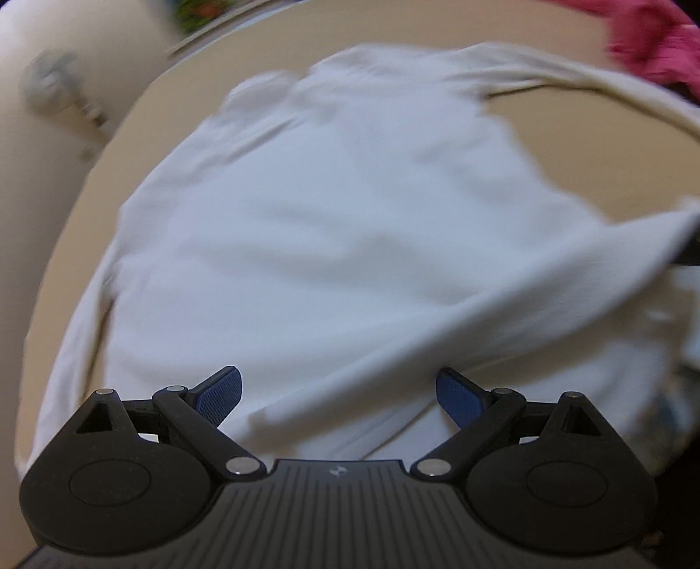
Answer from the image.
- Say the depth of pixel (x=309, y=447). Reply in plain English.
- 0.164 metres.
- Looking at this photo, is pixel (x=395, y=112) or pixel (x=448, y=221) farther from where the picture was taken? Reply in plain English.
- I'd go with pixel (x=395, y=112).
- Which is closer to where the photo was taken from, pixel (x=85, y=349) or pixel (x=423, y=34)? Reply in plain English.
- The nearer one is pixel (x=85, y=349).
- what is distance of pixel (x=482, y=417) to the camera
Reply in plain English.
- About 0.081 metres from the camera.
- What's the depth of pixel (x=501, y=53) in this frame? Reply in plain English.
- That's 0.296 metres.
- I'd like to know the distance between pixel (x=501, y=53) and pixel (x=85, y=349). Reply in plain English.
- About 0.614 metres apart.
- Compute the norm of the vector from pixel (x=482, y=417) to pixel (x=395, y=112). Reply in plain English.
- My estimate is 0.301 metres.
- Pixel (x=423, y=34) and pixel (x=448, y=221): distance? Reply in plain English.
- 0.508 metres
